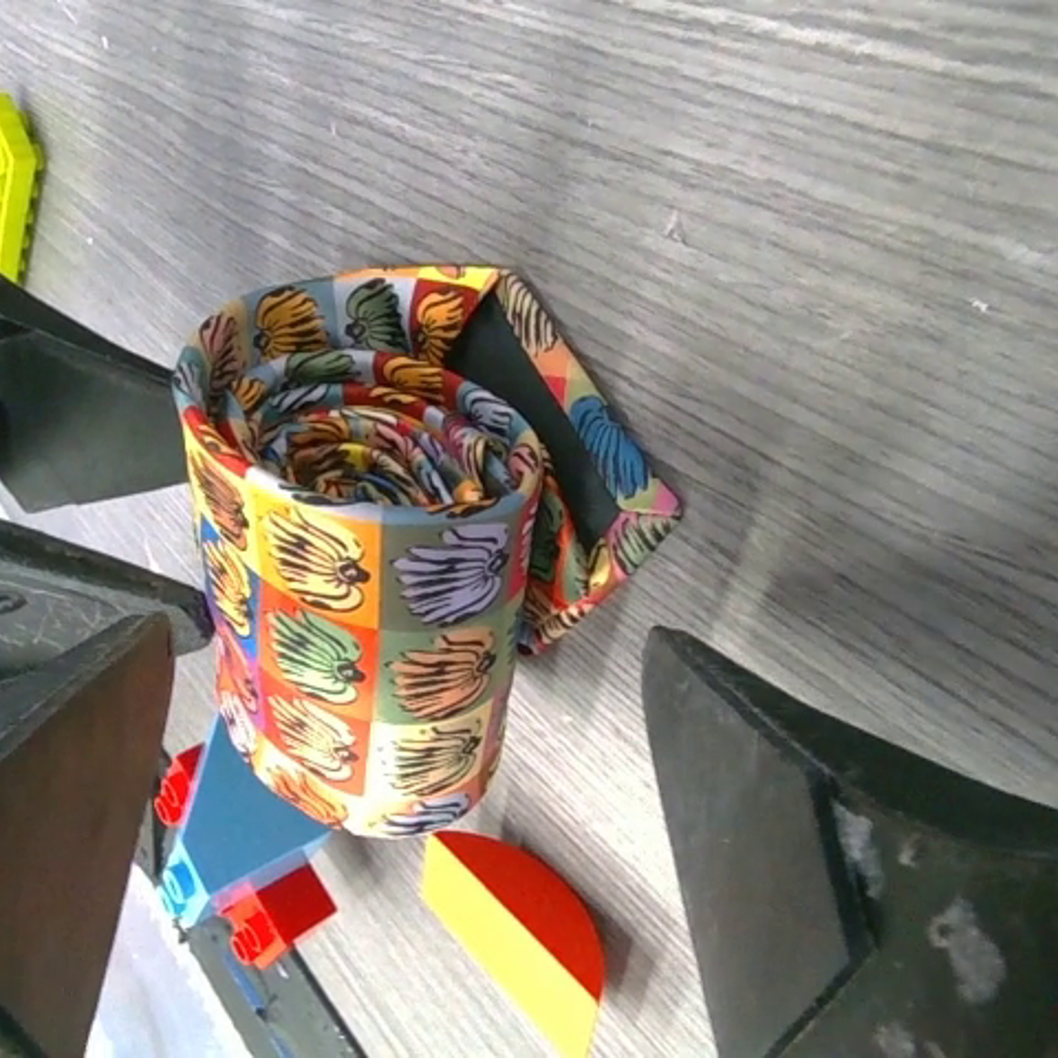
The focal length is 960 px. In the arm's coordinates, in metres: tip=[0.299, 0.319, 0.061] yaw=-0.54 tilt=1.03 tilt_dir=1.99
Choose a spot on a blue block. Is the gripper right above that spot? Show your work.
Blue block: at (247, 838)
Going straight down, the gripper lands at: (402, 639)
Error right in the image ≈ -0.080 m
Error up in the image ≈ -0.094 m
Image right, in the arm's axes = (cos(yaw), sin(yaw)) = (cos(-0.54), sin(-0.54)) = (0.858, -0.514)
Image up, in the arm's axes = (-sin(yaw), cos(yaw)) = (0.514, 0.858)
Move = error right × image right + error up × image up = -0.080 × (0.858, -0.514) + (-0.094) × (0.514, 0.858) = (-0.117, -0.040) m
New position = tip + move = (0.299, 0.319) + (-0.117, -0.040) = (0.182, 0.279) m
Distance to move = √((-0.117)² + (-0.040)²) = 0.124 m
Lined up (within 0.02 m)? 0.124 ≥ 0.02, so no
